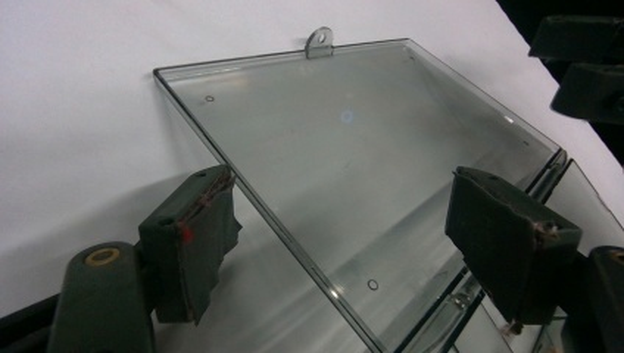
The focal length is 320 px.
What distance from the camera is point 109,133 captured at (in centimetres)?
10.7

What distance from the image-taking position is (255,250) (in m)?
0.115

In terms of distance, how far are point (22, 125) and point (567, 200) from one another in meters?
0.350

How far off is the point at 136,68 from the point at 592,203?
0.373 metres

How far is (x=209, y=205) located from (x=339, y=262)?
0.070 metres

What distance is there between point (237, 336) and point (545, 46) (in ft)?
0.749

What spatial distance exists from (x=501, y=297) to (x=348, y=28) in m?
0.185

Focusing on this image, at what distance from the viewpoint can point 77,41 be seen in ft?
0.374

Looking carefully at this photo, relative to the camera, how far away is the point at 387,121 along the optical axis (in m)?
0.186

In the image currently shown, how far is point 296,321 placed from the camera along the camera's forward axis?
0.368ft

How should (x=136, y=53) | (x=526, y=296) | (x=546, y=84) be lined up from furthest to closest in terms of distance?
(x=546, y=84) > (x=136, y=53) > (x=526, y=296)

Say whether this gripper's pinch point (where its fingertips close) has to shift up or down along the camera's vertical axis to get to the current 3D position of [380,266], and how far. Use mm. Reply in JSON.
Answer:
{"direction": "down", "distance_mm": 30}

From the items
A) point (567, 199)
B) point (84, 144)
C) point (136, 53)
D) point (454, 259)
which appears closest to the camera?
point (84, 144)

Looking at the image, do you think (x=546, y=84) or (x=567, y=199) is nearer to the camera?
(x=567, y=199)

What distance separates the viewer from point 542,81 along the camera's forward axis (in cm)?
36.5

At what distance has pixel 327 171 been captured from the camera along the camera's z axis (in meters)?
0.145

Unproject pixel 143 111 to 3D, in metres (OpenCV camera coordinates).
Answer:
(-0.061, -0.024, 0.116)

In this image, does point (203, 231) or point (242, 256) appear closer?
point (203, 231)

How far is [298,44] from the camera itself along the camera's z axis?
174mm

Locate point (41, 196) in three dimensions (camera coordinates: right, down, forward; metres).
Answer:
(-0.077, 0.006, 0.091)

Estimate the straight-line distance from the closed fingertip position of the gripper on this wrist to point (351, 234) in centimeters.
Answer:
2.7

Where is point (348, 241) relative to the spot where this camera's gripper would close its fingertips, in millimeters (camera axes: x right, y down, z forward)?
(5, 19, 18)

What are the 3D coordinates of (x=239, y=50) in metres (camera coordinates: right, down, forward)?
(-0.035, -0.060, 0.151)

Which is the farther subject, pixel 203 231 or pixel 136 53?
pixel 136 53

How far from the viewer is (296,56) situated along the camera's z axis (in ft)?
0.557

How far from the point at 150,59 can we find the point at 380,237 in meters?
0.120

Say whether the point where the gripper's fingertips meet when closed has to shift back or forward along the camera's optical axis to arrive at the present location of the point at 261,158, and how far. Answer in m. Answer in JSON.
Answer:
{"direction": "forward", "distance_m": 0.019}
